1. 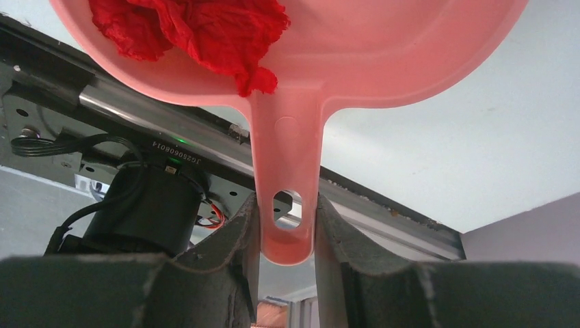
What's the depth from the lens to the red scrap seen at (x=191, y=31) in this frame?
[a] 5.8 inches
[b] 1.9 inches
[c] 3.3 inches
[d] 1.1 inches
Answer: c
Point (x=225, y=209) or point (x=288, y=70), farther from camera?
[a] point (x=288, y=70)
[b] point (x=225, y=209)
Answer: b
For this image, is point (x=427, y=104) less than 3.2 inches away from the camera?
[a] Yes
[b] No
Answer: b
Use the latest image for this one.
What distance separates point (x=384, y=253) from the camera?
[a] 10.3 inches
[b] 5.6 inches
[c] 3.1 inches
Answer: c
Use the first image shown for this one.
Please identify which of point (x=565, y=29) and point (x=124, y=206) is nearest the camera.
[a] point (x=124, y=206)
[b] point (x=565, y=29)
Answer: b
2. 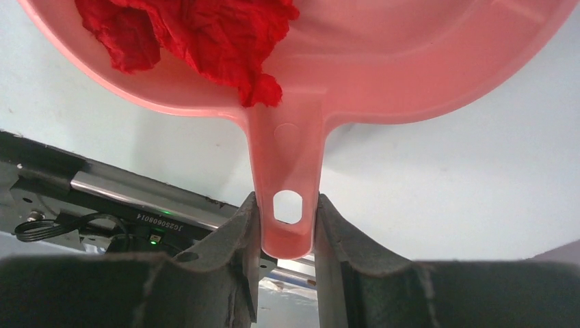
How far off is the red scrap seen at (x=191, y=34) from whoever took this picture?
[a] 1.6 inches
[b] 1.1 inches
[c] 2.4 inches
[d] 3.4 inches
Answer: d
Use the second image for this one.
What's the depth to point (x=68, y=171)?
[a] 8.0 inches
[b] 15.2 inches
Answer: a
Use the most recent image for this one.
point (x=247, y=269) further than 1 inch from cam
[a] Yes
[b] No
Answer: a
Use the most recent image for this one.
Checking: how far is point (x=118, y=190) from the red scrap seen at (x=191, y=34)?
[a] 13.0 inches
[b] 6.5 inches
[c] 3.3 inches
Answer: b
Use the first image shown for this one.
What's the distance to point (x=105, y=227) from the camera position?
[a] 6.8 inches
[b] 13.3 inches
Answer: a
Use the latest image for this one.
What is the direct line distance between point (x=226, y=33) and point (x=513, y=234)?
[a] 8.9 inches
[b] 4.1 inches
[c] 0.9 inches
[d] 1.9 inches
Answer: a
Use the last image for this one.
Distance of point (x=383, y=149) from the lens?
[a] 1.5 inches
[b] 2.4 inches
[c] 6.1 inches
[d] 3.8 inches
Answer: c
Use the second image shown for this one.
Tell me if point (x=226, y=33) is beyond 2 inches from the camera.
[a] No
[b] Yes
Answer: b
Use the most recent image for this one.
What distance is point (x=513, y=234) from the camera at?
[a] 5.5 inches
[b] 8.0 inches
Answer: b
